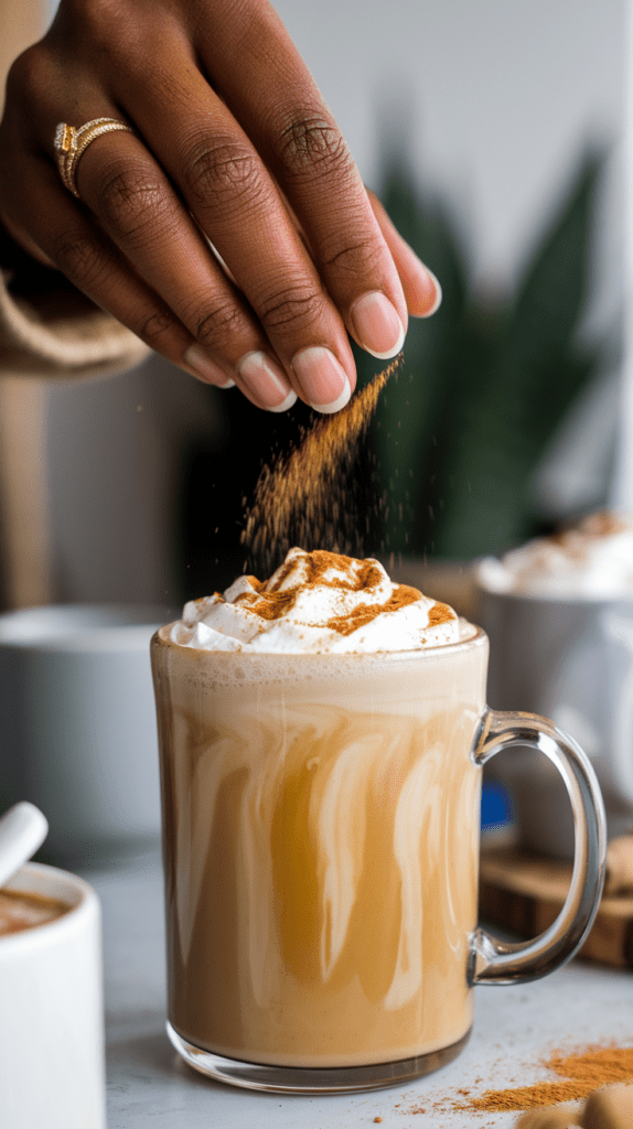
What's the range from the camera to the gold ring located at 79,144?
41.4 centimeters.
